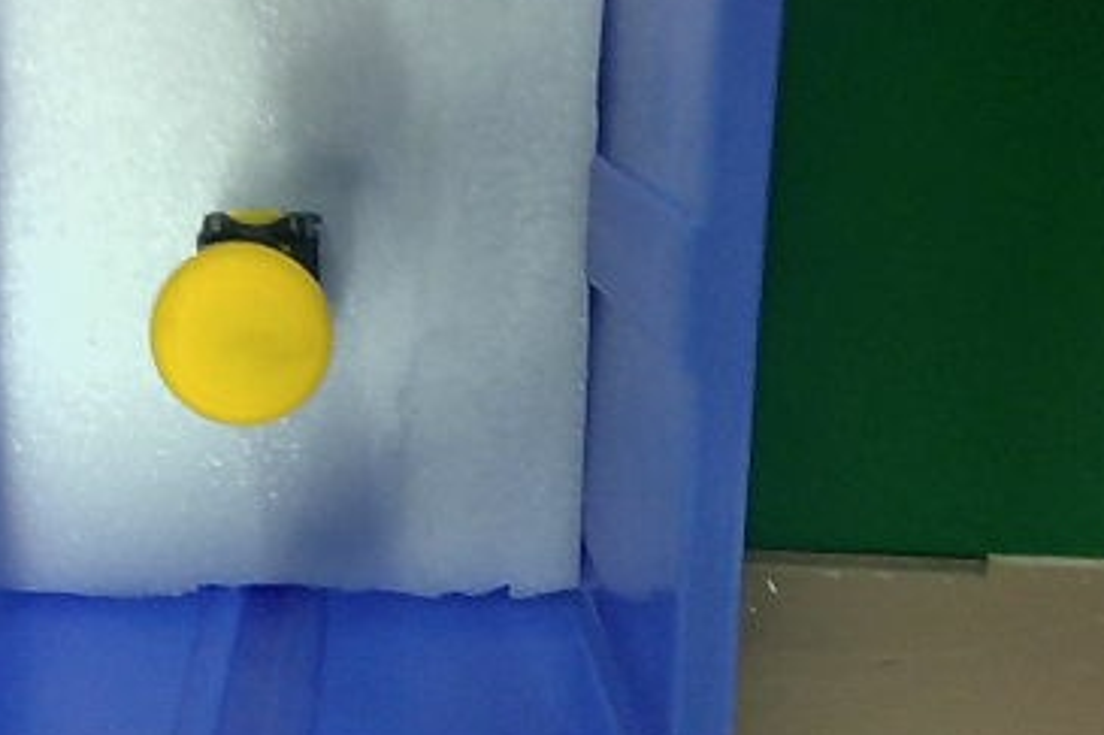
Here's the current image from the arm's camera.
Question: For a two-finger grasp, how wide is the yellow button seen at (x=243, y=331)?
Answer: 37 millimetres

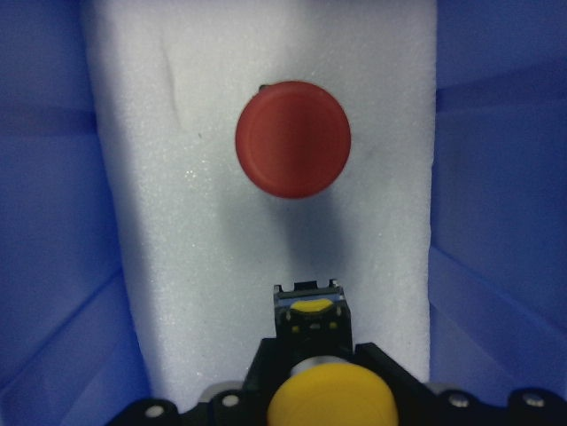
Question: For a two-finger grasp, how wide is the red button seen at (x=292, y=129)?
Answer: 38 millimetres

